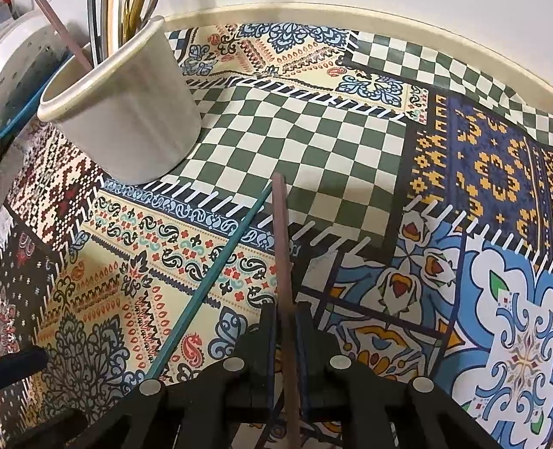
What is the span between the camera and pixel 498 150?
14.6 cm

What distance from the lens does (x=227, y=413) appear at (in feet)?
0.19

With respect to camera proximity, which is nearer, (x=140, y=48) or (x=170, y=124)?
(x=140, y=48)

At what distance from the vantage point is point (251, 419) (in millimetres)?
61

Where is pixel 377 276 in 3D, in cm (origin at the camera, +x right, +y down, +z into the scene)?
(4.9, 2.5, 12.2)

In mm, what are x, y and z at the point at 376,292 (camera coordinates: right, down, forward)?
(48, 32, 119)

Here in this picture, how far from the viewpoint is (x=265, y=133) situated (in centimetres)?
17.0

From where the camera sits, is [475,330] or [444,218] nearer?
[475,330]

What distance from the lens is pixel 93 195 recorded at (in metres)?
0.18

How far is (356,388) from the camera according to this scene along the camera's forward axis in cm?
6.4

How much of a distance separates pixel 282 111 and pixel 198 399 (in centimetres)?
17.5

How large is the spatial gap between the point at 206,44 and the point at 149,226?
0.21 meters

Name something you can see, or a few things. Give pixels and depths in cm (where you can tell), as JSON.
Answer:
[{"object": "brown chopstick", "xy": [284, 246], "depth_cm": 13.5}, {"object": "white perforated container", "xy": [12, 78]}]

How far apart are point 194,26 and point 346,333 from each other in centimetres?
32.7

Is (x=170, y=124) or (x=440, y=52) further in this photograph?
(x=440, y=52)

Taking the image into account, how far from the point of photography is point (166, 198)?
16.0 cm

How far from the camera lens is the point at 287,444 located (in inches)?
3.78

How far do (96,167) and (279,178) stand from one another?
16.5 centimetres
